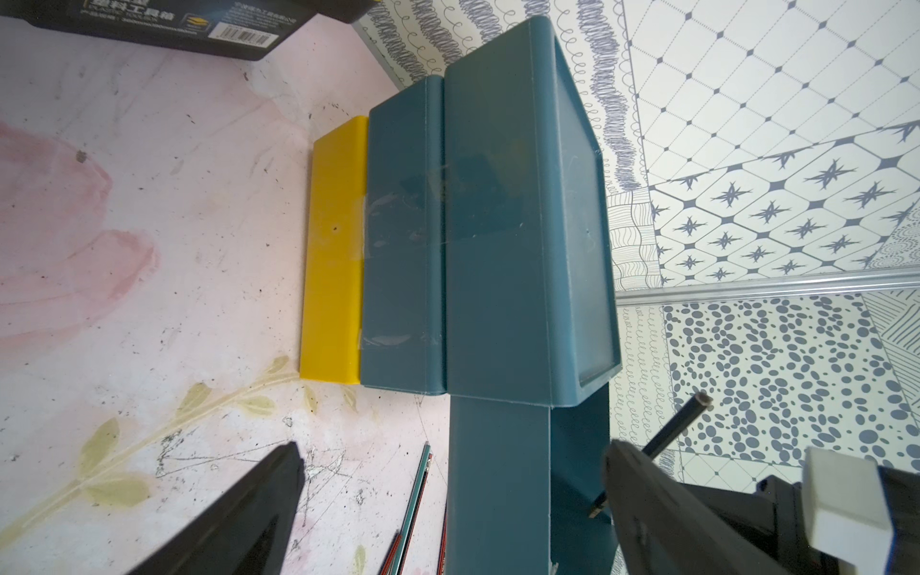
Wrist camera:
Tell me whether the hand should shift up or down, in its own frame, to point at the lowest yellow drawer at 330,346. down
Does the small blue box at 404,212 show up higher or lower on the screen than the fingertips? higher
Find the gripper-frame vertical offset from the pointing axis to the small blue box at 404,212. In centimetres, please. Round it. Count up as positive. 3
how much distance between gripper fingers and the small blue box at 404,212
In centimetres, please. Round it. 16
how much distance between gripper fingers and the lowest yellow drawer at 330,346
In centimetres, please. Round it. 18
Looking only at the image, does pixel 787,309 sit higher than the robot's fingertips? yes
